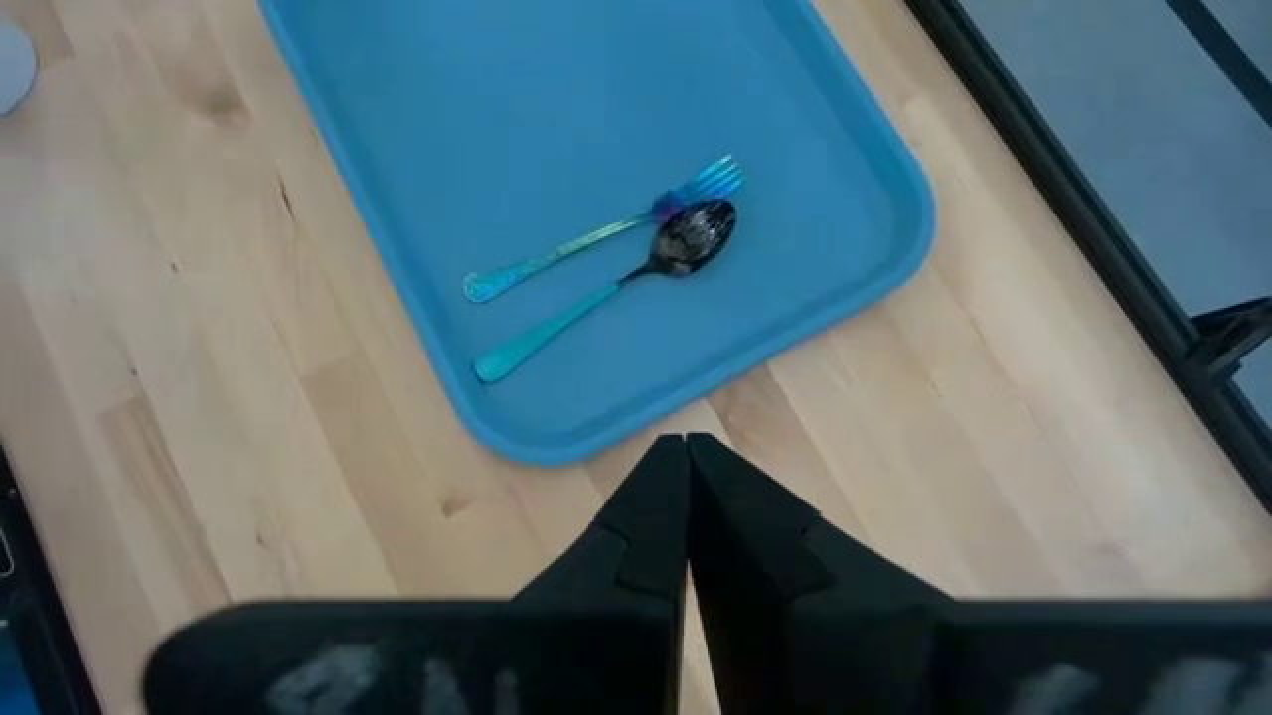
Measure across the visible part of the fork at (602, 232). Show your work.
Physical size: about 21.0 cm
Endpoints: (468, 295), (740, 169)
Size in the image = sqrt((740 - 468)^2 + (295 - 169)^2) = 300 px
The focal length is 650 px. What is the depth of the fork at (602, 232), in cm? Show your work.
Depth = focal length * physical size / size in the image = 650 * 21.0 / 300 = 45.5 cm
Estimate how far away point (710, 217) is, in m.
0.44
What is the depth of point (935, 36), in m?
0.48
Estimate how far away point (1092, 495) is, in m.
0.42
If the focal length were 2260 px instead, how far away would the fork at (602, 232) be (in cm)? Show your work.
Depth = focal length * physical size / size in the image = 2260 * 21.0 / 300 = 158.2 cm
